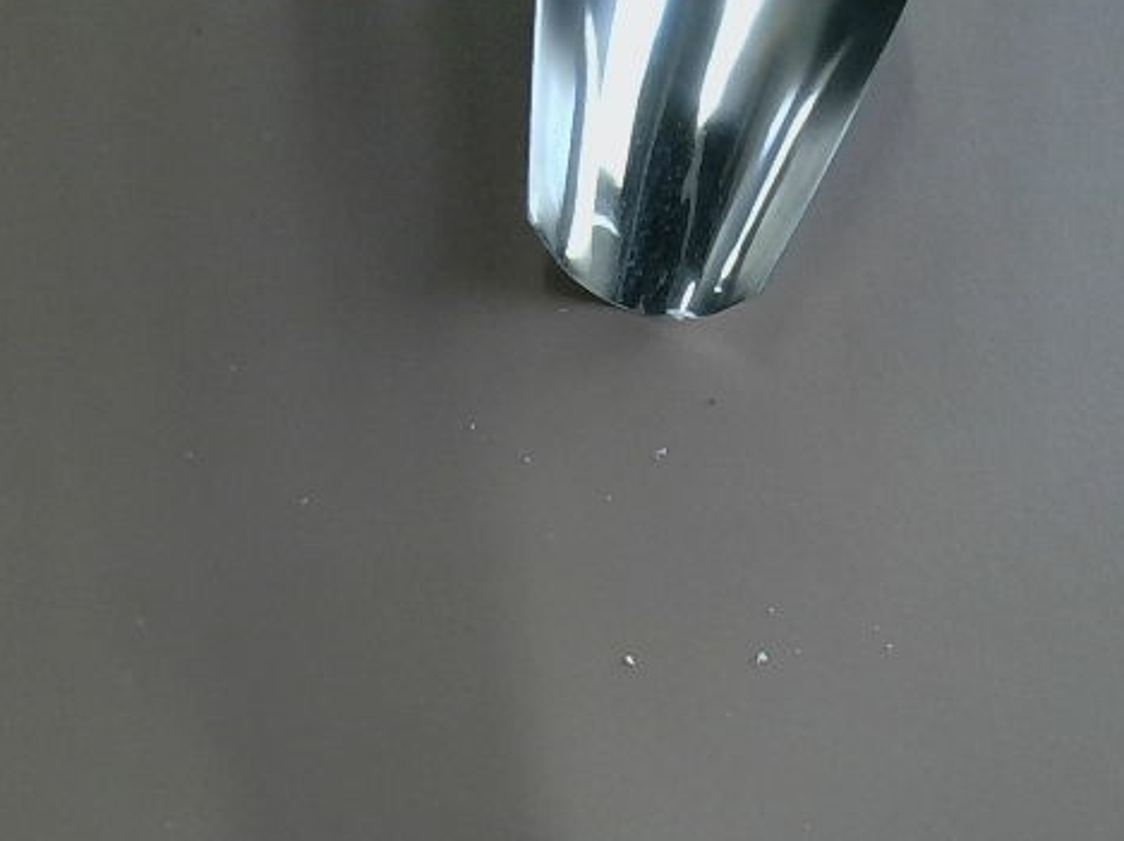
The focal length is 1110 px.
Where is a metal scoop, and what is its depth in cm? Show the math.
Location: (693, 137)
Edge pixels: (528, 143), (840, 143)
Size in pixels = 840 - 528 = 312 px
True size ≈ 8.4 cm
Depth = focal length × true size / size in pixels = 1110 × 8.4 / 312 = 29.9 cm
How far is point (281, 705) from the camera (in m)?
0.329
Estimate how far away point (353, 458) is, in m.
0.325
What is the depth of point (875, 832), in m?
0.331
